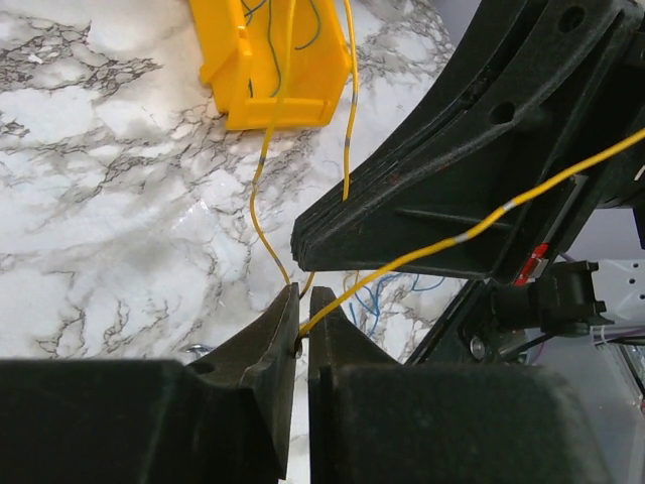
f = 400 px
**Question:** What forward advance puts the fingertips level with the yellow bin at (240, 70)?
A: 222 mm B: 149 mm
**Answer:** A

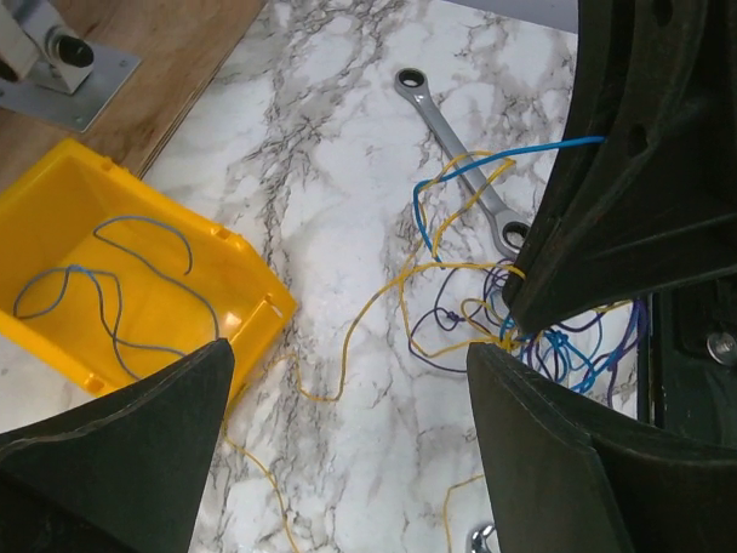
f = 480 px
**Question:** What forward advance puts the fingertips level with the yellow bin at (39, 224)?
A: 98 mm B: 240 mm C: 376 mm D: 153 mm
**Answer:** D

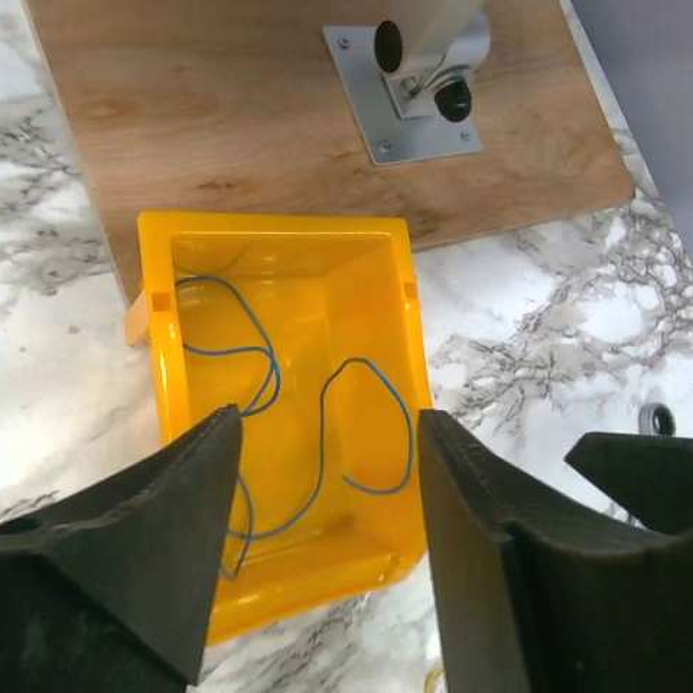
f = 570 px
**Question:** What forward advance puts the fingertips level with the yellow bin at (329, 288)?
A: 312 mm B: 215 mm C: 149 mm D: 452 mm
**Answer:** C

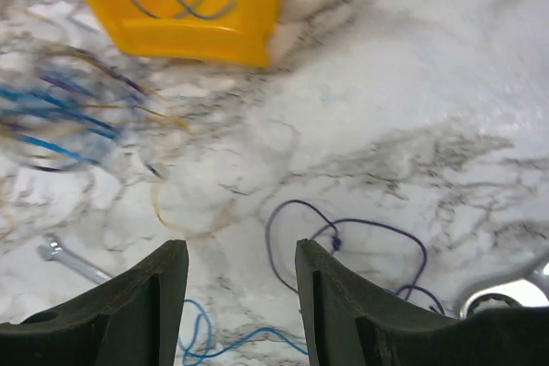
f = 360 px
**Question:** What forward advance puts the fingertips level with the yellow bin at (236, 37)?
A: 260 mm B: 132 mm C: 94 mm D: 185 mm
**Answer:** B

